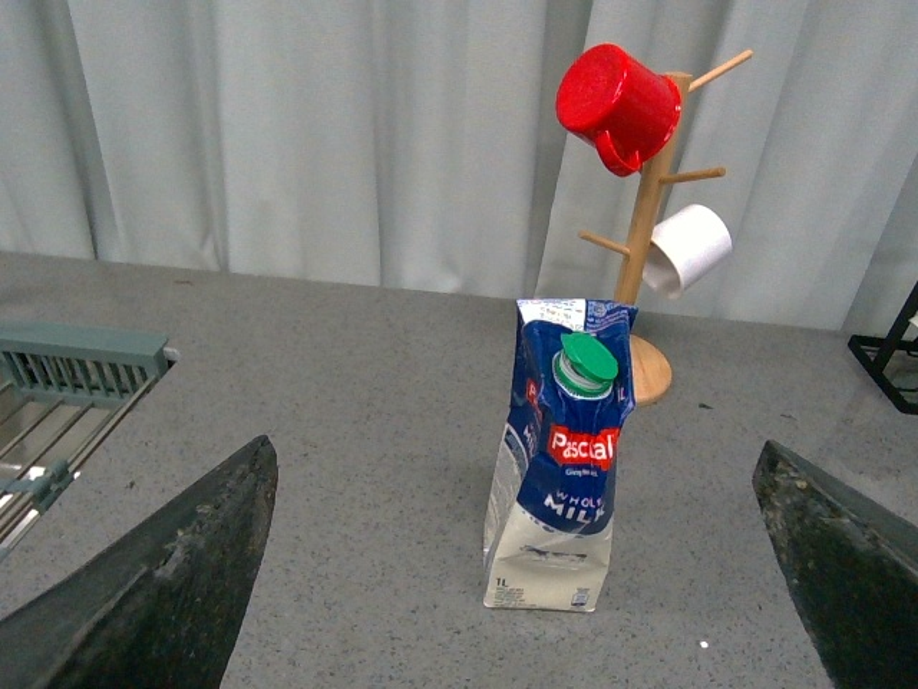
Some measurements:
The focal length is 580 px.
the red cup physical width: 9.2 cm
